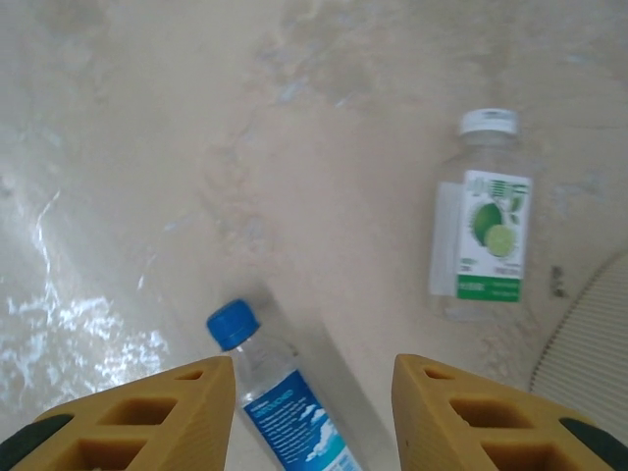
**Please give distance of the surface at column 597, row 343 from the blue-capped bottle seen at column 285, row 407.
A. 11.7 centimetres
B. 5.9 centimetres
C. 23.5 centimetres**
C

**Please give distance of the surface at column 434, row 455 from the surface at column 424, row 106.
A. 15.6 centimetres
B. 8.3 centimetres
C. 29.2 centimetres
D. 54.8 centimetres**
C

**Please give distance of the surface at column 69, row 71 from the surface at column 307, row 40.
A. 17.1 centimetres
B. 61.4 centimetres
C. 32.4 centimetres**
A

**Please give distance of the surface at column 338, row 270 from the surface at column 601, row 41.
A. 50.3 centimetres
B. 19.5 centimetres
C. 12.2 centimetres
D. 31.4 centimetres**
D

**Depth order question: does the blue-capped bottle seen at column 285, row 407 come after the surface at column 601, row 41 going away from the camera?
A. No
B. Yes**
A

